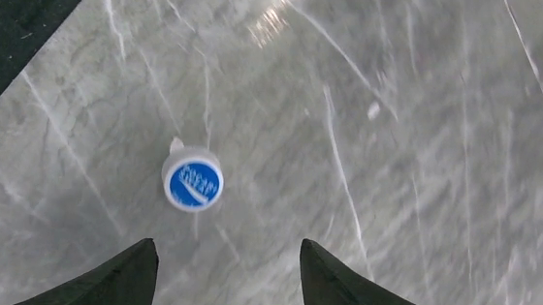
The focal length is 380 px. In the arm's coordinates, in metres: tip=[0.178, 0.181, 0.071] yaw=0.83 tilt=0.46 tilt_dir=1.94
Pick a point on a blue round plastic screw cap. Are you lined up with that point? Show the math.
Blue round plastic screw cap: at (193, 181)
Where the gripper would land: (209, 196)
Offset right in the picture: about -0.008 m
Offset up in the picture: about 0.009 m
Picture right, in the arm's axes = (cos(yaw), sin(yaw)) = (cos(0.83), sin(0.83)) = (0.675, 0.738)
Picture up, in the arm's axes = (-sin(yaw), cos(yaw)) = (-0.738, 0.675)
Move = offset right * picture right + offset up * picture up = -0.008 * (0.675, 0.738) + 0.009 * (-0.738, 0.675) = (-0.012, 0.000) m
New position = tip + move = (0.178, 0.181) + (-0.012, 0.000) = (0.166, 0.181) m
Distance to move = sqrt((-0.012)^2 + 0.000^2) = 0.012 m
Lined up (within 0.02 m)? 0.012 < 0.02, so yes
